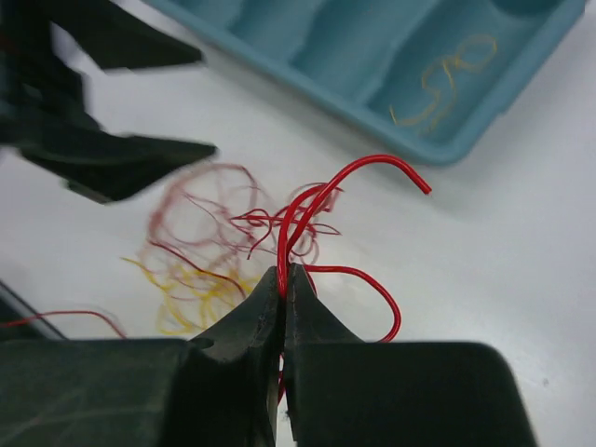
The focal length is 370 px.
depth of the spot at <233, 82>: 510 mm.
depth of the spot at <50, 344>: 34 mm.
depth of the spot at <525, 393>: 332 mm.
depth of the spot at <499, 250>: 373 mm.
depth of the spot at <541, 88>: 415 mm.
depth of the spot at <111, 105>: 546 mm.
